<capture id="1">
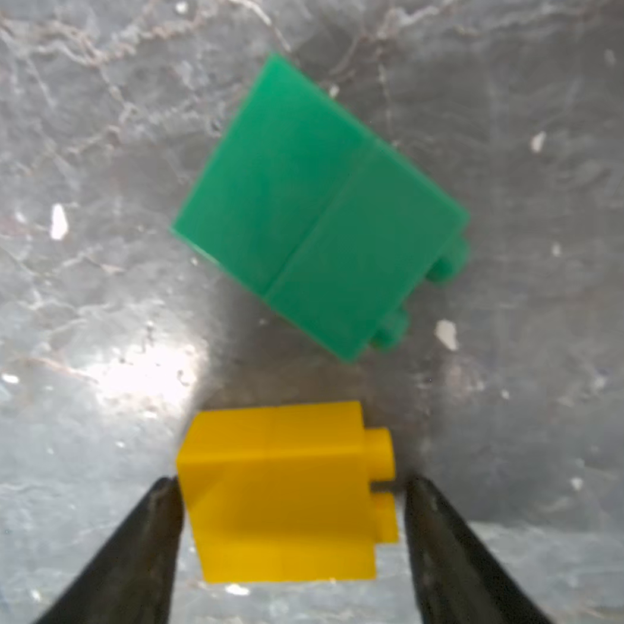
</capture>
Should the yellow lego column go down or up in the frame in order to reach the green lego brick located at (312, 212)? up
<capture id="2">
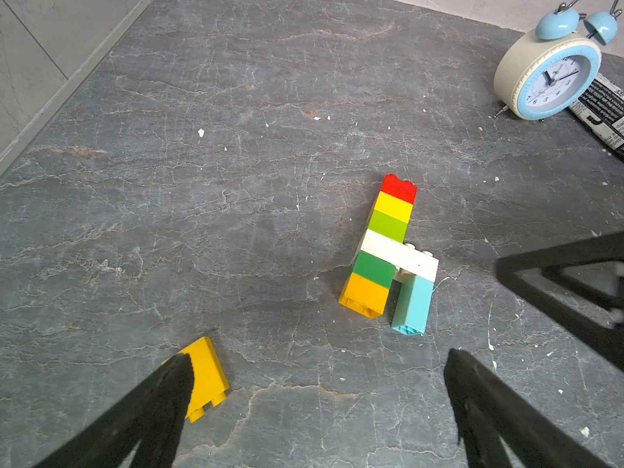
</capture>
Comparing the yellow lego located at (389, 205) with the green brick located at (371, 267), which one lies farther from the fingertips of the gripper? yellow lego
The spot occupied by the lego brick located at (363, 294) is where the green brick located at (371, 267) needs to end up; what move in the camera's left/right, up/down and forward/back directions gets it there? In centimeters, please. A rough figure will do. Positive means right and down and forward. [-1, +2, -1]
